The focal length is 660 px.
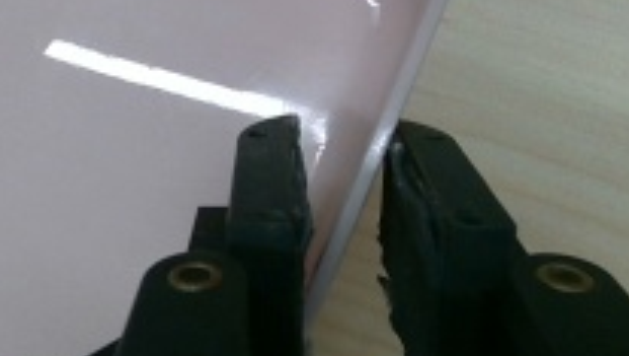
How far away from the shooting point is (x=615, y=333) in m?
0.065

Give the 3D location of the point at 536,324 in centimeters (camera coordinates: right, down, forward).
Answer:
(2.1, 1.4, 6.6)

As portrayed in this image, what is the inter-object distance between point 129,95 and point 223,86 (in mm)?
26

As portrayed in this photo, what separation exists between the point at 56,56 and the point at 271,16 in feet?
0.200

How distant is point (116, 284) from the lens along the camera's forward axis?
0.172 metres

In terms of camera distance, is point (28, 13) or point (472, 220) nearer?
point (472, 220)

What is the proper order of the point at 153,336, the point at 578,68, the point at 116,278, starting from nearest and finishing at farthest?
1. the point at 153,336
2. the point at 116,278
3. the point at 578,68

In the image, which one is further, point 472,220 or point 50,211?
point 50,211

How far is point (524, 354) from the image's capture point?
0.066 metres

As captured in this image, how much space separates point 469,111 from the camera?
197 mm

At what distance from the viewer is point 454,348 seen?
79 mm

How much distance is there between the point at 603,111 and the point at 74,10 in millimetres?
152

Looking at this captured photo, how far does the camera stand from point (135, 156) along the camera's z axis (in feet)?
0.570

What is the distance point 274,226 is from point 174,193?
0.096m

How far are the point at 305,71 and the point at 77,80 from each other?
0.206ft

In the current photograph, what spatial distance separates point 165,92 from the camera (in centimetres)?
17.4

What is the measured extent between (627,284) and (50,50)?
171 millimetres

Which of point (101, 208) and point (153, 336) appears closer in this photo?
point (153, 336)

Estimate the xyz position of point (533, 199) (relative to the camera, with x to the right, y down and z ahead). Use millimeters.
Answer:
(62, 6, 192)

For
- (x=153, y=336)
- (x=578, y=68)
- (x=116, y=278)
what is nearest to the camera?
(x=153, y=336)

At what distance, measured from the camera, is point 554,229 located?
19.1cm

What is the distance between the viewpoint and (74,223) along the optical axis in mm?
174

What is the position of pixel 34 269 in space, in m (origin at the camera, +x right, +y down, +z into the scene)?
(-0.075, 0.024, 0.175)
